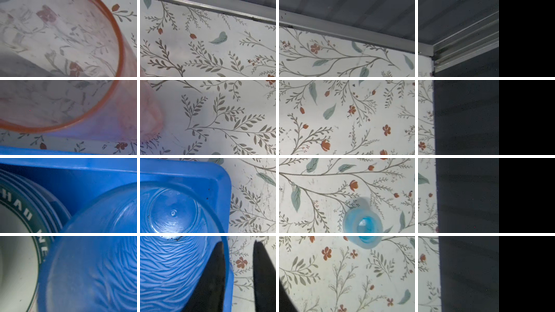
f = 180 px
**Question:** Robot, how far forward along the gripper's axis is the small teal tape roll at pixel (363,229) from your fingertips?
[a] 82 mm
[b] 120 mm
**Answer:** [b]

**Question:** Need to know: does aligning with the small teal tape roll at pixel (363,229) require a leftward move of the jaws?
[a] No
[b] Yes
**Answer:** [a]

